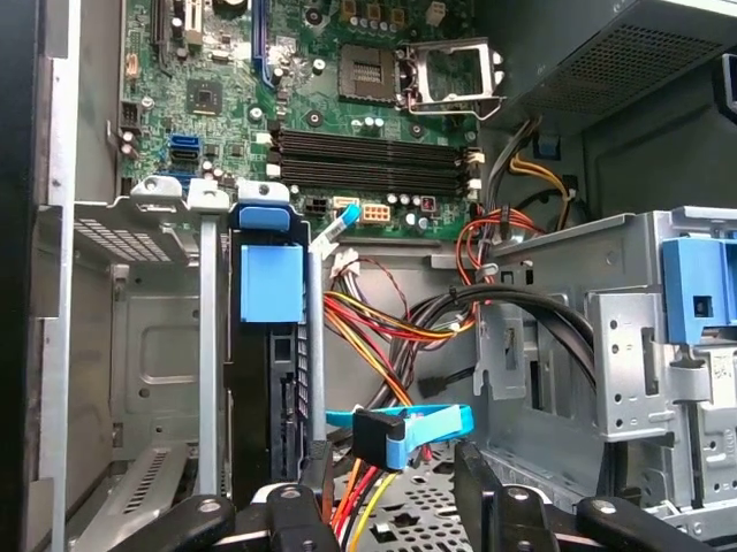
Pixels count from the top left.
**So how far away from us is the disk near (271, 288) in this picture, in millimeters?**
Looks like 153 mm.

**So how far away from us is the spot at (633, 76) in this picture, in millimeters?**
Looks like 284 mm.

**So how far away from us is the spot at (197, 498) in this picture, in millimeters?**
Looks like 100 mm.

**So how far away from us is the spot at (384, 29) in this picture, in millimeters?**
Looks like 323 mm.

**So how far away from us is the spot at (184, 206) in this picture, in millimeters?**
Looks like 150 mm.

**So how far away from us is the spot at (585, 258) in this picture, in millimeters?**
Looks like 239 mm.

